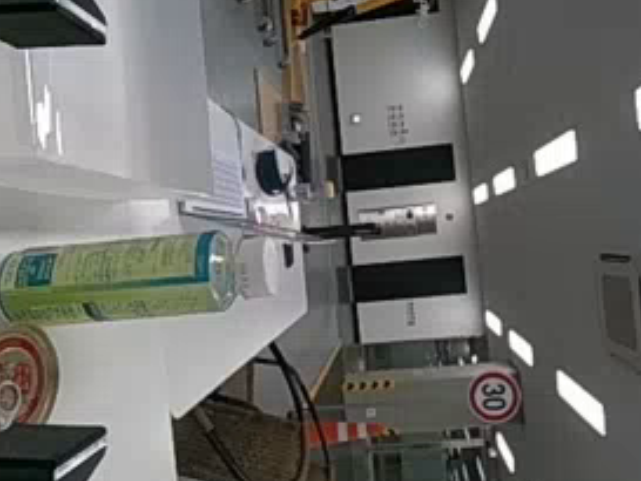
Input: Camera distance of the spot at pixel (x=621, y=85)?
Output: 3198 mm.
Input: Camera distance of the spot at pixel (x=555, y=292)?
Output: 4564 mm.
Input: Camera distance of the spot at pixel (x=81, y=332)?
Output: 431 mm.
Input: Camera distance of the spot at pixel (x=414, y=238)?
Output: 7650 mm.
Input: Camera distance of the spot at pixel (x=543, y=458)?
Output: 5140 mm.
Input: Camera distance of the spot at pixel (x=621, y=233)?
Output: 3332 mm.
